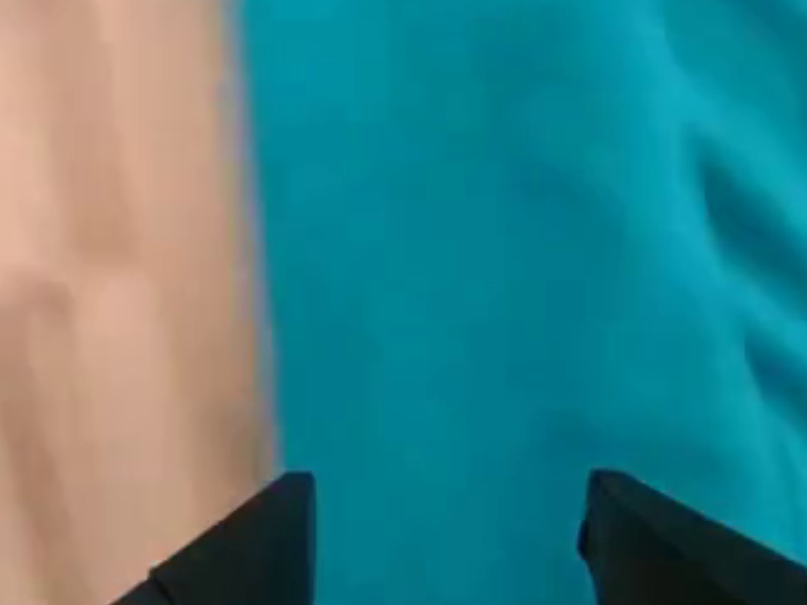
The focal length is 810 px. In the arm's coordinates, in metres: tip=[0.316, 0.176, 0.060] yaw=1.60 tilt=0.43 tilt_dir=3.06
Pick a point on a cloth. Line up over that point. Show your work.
Cloth: at (716, 185)
Spot straight below the gripper: (426, 485)
Gap right in the image ~ 0.064 m
Gap up in the image ~ 0.064 m
Image right, in the arm's axes = (cos(yaw), sin(yaw)) = (cos(1.60), sin(1.60)) = (-0.029, 1.000)
Image up, in the arm's axes = (-sin(yaw), cos(yaw)) = (-1.000, -0.029)
Move = gap right * image right + gap up * image up = 0.064 * (-0.029, 1.000) + 0.064 * (-1.000, -0.029) = (-0.066, 0.062) m
Target = tip + move = (0.316, 0.176) + (-0.066, 0.062) = (0.250, 0.238) m
Length of the move = sqrt((-0.066)**2 + 0.062**2) = 0.091 m
Already lined up (within 0.02 m)? 0.091 >= 0.02, so no
